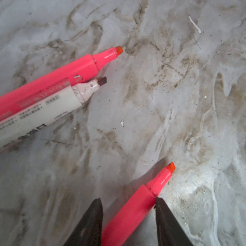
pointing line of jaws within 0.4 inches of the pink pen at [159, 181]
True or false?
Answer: false
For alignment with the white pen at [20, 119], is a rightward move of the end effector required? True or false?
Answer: false
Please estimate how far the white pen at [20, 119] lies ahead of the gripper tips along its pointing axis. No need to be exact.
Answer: Around 2 centimeters to go.
